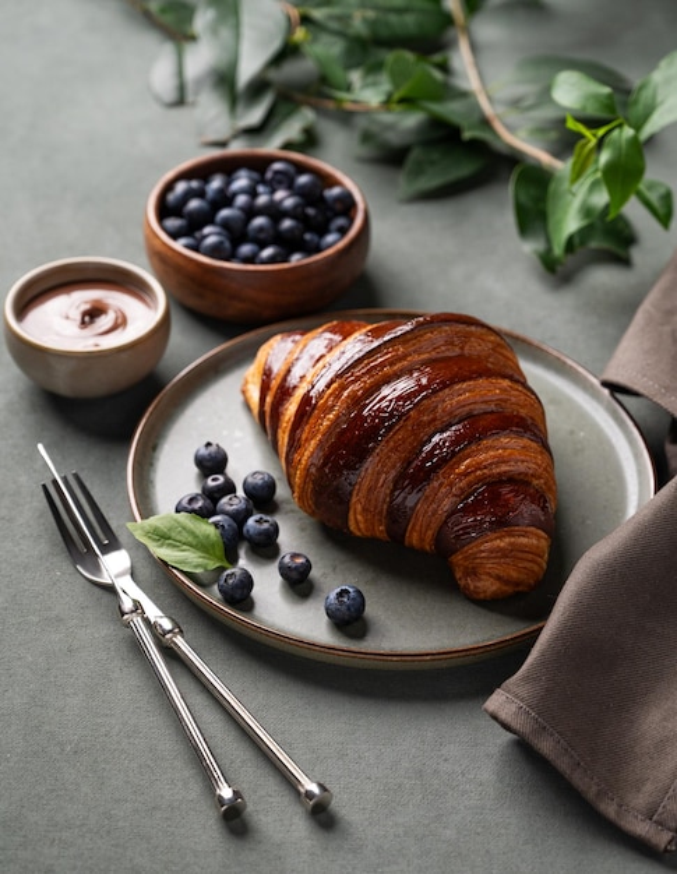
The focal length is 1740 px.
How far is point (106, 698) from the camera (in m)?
0.64
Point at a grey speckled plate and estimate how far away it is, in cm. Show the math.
Position in the image: (388, 570)
Opposite edges: (133, 507), (648, 499)
Apparent size = √((648 − 133)² + (507 − 499)²) = 515 px
Real size ≈ 20.7 cm
Depth = focal length × real size / apparent size = 1740 × 20.7 / 515 = 69.9 cm
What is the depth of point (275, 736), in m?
0.63
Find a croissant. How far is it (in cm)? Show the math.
Position in the image: (415, 441)
Opposite edges: (267, 341), (552, 534)
Apparent size = √((552 − 267)² + (534 − 341)²) = 344 px
Real size ≈ 13.3 cm
Depth = focal length × real size / apparent size = 1740 × 13.3 / 344 = 67.3 cm
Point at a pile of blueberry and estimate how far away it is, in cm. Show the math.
Position in the image: (257, 214)
Opposite edges: (162, 215), (352, 212)
Apparent size = √((352 − 162)² + (215 − 212)²) = 190 px
Real size ≈ 8.9 cm
Depth = focal length × real size / apparent size = 1740 × 8.9 / 190 = 81.5 cm
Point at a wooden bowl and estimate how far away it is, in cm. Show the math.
Position in the image: (256, 278)
Opposite edges: (147, 245), (365, 258)
Apparent size = √((365 − 147)² + (258 − 245)²) = 218 px
Real size ≈ 9.9 cm
Depth = focal length × real size / apparent size = 1740 × 9.9 / 218 = 79.0 cm
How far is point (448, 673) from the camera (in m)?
0.65
